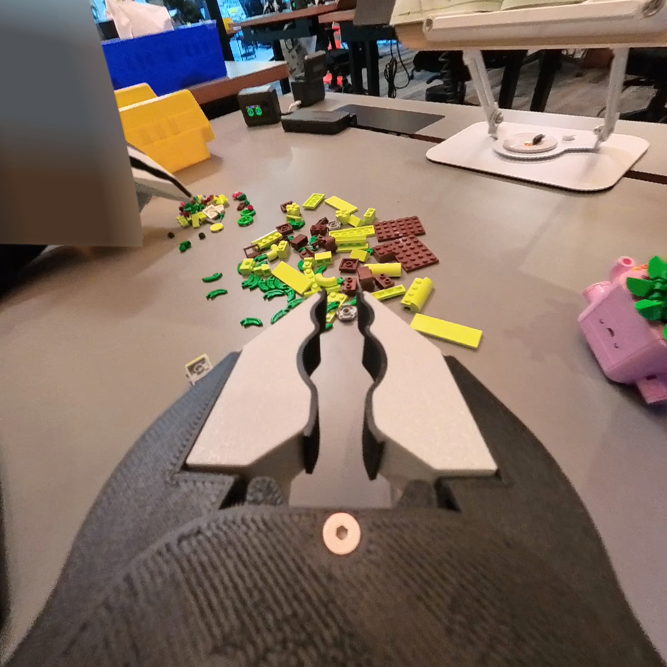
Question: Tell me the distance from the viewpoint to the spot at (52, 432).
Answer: 8.6 in

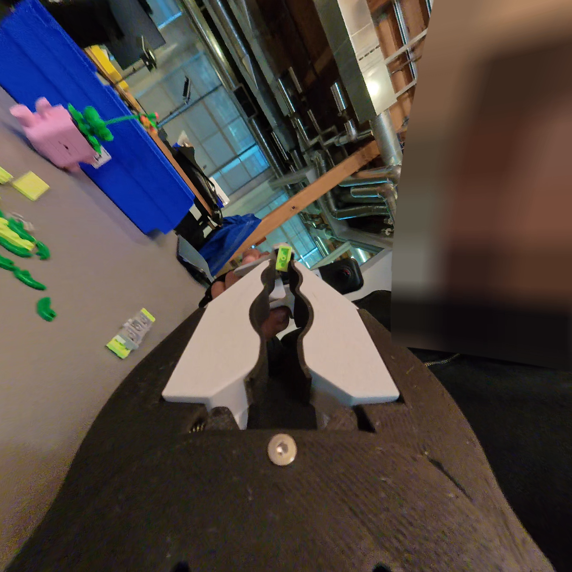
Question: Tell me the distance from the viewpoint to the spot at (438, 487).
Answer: 1.8 in

